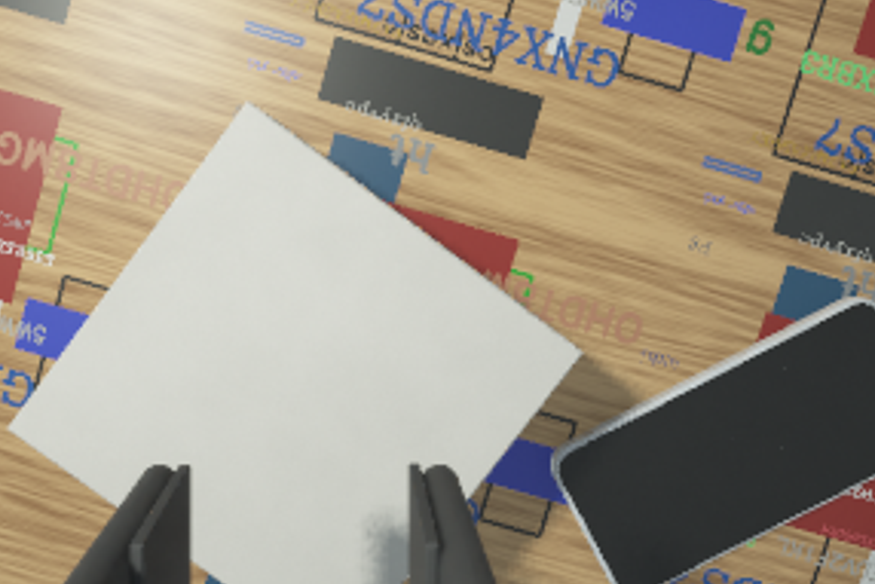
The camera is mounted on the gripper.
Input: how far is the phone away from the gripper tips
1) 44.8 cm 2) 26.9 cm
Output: 2
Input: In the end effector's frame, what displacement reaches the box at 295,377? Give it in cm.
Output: left: 0.8 cm, up: 0.4 cm, forward: 10.3 cm
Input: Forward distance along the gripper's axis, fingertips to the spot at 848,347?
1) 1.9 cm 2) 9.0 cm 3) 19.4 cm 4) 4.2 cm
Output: 3
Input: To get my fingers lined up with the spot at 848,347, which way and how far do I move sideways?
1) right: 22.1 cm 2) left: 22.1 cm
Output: 1
